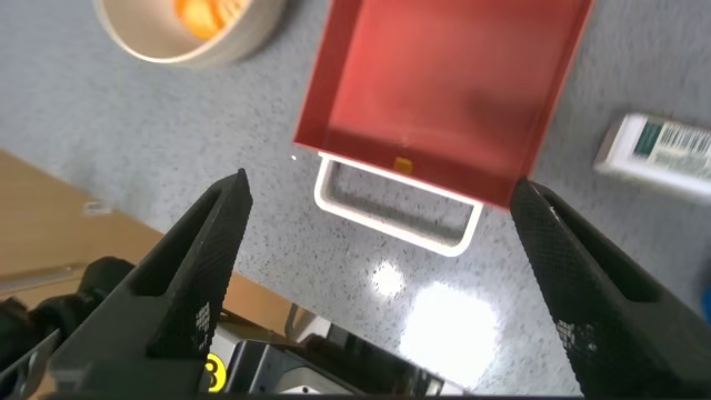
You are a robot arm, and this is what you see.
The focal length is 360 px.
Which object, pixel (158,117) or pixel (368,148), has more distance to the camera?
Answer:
pixel (158,117)
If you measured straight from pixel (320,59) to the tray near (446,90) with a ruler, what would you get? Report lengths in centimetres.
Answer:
11.7 centimeters
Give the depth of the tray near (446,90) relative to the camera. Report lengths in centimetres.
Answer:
33.1 centimeters
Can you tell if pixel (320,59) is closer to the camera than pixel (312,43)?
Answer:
yes
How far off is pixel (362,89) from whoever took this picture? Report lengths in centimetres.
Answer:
35.8 centimeters
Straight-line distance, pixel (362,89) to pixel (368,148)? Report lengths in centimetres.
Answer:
5.9 centimeters
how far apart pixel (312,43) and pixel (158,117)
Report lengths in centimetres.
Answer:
22.0 centimeters
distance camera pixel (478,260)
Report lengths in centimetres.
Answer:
32.8 centimeters
